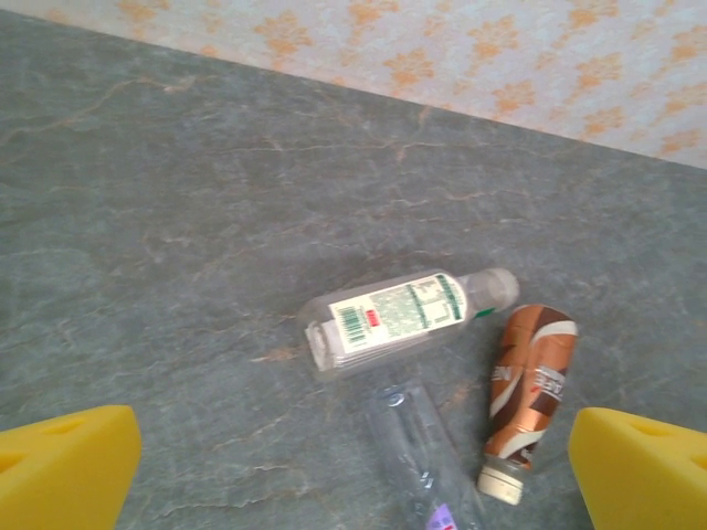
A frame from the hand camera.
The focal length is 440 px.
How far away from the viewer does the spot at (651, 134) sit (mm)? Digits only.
598
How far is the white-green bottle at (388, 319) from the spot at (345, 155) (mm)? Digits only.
208
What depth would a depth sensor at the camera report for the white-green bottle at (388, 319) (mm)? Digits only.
320
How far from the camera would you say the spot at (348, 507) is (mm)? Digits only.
323
